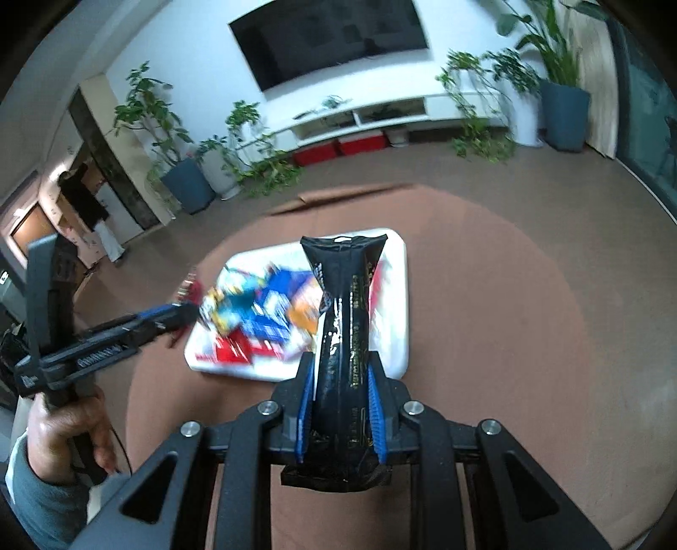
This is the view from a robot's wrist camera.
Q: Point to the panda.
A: The camera can't see the panda from here.
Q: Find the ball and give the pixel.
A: No ball in view, so I can't say.
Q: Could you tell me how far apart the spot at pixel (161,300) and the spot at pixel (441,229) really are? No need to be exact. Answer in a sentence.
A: They're about 5 feet apart.
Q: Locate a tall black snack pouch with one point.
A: (345,322)
